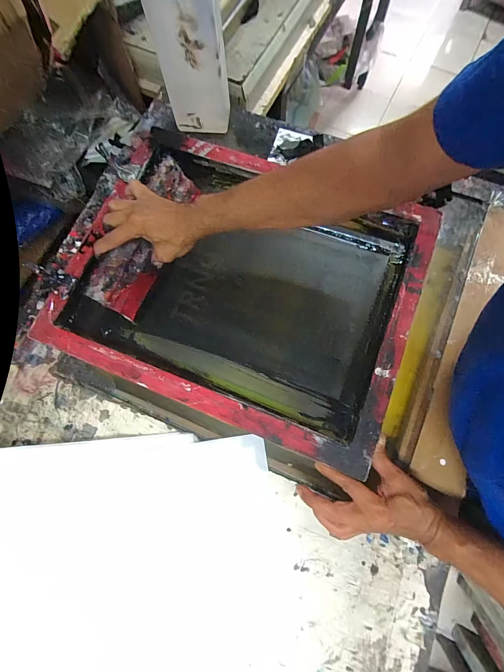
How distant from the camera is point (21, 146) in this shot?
559 millimetres

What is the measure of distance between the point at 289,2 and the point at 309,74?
693mm

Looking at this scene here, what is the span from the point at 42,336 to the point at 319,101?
163.8 centimetres

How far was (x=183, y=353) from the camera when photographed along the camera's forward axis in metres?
0.46

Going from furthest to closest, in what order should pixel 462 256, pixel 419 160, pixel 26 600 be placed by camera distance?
pixel 462 256
pixel 26 600
pixel 419 160

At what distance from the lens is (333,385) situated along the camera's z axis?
436 mm

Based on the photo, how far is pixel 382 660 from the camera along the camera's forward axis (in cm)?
37.0

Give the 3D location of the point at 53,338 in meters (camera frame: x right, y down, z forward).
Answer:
(-0.286, 0.003, 0.436)

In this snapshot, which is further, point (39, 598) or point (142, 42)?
point (142, 42)

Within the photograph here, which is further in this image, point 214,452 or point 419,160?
point 214,452

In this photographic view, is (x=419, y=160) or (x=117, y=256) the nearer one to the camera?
(x=419, y=160)

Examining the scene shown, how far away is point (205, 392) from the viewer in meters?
0.41

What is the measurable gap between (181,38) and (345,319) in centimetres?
45.5

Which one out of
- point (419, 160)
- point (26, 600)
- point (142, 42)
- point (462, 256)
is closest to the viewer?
point (419, 160)

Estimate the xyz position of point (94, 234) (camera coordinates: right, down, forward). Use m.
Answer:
(-0.247, -0.159, 0.474)

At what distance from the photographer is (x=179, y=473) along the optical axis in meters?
0.43

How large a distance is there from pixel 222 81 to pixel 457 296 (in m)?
0.50

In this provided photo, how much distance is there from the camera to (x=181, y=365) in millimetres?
451

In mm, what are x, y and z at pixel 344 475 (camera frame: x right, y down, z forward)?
(116, 175, 380)

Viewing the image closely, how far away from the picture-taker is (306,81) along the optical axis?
48.71 inches

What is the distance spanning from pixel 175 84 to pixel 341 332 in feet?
1.53

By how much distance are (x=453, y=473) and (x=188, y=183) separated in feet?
1.89

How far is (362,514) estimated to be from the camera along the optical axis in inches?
14.13
